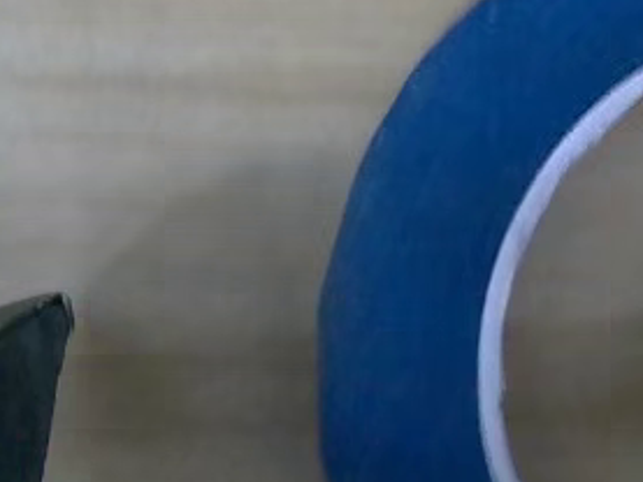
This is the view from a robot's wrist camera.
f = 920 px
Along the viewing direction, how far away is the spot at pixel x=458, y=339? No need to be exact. 10 cm.
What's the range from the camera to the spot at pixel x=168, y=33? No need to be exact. 11 cm.
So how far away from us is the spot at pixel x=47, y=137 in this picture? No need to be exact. 11 cm.
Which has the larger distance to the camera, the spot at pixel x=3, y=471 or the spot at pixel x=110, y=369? The spot at pixel x=110, y=369.
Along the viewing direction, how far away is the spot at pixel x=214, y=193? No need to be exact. 11 cm.
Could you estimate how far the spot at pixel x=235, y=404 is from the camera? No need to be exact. 11 cm.
